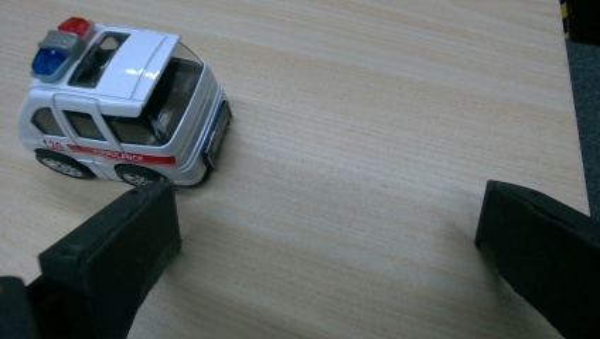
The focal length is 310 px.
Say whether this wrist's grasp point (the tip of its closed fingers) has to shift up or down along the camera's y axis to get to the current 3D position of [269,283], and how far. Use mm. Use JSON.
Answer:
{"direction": "down", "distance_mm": 27}

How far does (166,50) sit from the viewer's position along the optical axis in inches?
3.23

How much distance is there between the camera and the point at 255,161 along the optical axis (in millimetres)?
111

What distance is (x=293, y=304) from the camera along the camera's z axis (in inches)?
3.48

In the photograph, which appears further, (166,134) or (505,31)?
(505,31)

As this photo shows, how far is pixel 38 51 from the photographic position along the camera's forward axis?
0.254 feet

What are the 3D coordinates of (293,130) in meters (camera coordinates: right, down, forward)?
(-0.002, -0.015, 0.117)

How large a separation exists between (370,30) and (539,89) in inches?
2.98

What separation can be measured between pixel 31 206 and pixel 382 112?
12.9 centimetres

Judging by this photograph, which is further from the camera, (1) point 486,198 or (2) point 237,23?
(2) point 237,23

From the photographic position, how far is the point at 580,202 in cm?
10.2

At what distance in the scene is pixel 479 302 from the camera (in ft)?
0.290

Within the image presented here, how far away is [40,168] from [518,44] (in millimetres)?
203

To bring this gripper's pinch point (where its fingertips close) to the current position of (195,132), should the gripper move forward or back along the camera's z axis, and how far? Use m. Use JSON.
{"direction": "back", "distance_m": 0.019}

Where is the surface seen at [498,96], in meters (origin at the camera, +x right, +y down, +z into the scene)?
(0.081, -0.030, 0.124)

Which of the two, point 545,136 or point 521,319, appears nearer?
point 521,319

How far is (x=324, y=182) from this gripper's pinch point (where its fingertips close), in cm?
0.6

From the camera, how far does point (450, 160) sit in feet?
0.362

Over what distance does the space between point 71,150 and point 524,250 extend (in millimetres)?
125

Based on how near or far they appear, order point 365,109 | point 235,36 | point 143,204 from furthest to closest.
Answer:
point 235,36
point 365,109
point 143,204

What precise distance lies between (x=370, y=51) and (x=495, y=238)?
93 mm

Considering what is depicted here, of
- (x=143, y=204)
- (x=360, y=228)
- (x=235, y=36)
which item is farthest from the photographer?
(x=235, y=36)

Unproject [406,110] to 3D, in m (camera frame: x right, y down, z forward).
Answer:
(0.042, -0.023, 0.121)

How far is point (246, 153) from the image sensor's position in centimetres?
11.2

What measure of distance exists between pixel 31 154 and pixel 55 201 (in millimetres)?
24

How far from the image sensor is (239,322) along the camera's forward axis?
0.086 metres

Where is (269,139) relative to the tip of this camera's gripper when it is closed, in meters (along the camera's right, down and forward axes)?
(-0.020, -0.018, 0.003)
